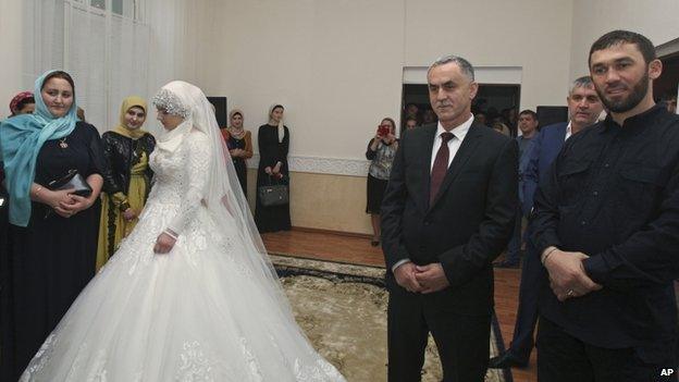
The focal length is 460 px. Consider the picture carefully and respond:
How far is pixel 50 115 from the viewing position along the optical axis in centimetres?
236

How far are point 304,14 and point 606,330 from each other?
5810 millimetres

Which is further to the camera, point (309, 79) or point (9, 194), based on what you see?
point (309, 79)

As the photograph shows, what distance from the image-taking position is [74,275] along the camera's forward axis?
2367 mm

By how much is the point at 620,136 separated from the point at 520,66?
454cm

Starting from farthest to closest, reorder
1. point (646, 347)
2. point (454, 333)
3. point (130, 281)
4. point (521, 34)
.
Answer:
1. point (521, 34)
2. point (130, 281)
3. point (454, 333)
4. point (646, 347)

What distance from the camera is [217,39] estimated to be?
669cm

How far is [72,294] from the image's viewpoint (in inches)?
93.0

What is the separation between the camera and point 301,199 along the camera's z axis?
21.4 feet

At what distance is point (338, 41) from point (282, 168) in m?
1.84

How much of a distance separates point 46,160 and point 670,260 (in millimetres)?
2604

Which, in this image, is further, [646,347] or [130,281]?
[130,281]

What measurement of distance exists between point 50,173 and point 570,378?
2.44 meters

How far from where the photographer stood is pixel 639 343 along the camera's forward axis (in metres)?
1.30

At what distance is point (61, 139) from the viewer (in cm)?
236

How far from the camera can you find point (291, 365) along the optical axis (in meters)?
2.07

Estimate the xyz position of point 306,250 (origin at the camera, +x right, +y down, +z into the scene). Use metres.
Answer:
(-0.38, 0.69, 5.34)

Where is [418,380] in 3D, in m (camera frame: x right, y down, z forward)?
(0.31, 0.75, 1.84)

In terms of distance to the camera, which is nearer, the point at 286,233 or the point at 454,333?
the point at 454,333

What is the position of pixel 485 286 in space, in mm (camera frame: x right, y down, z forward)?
(545, 356, 1724)

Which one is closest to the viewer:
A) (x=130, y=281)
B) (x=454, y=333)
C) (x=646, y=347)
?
(x=646, y=347)

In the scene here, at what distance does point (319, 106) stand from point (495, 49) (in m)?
2.34

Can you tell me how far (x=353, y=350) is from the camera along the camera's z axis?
2.80m
